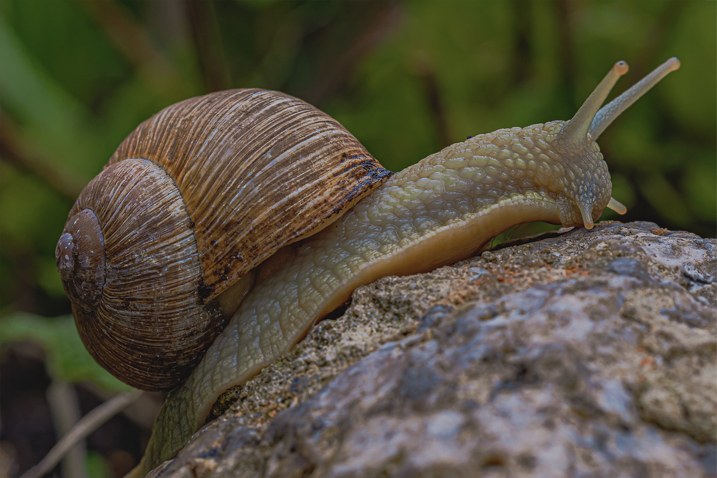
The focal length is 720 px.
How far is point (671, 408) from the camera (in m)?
0.058
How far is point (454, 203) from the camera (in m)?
0.086
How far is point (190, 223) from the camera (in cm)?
8.4
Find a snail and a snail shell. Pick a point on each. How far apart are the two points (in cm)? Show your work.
Snail: at (288, 230), depth ≈ 8.3 cm
Snail shell: at (199, 223), depth ≈ 8.3 cm
Gap in the image plane ≈ 1.0 cm
Depth gap = 8.3 − 8.3 = 0.0 cm
Distance = √(gap in the image plane² + depth gap²) = √(1.0² + 0.0²) = 1.0 cm
